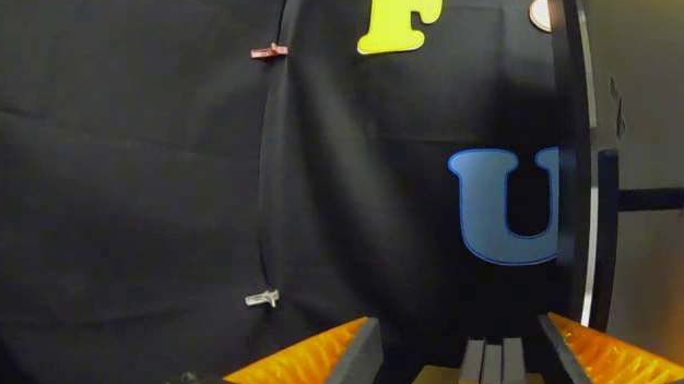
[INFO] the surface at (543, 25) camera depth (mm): 674
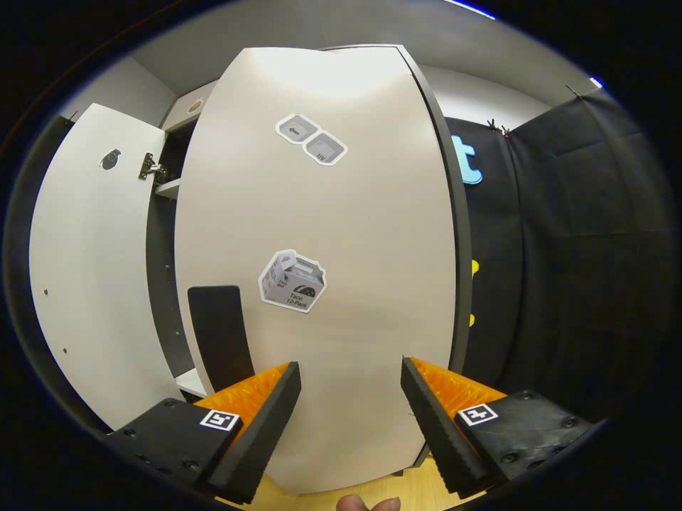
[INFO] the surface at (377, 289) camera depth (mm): 220
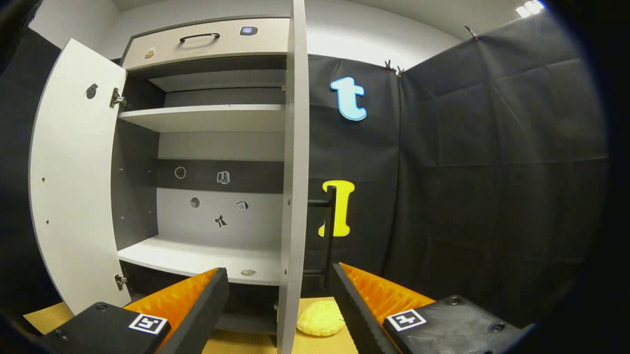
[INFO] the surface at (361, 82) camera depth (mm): 1195
